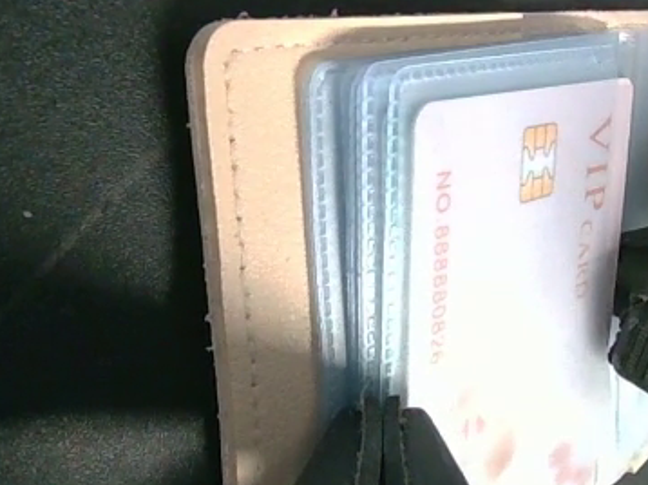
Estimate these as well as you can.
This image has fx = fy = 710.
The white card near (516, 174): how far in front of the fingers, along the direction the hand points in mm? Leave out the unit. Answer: 21
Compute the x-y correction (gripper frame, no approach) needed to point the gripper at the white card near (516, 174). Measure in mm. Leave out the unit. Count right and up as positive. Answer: [19, 31]
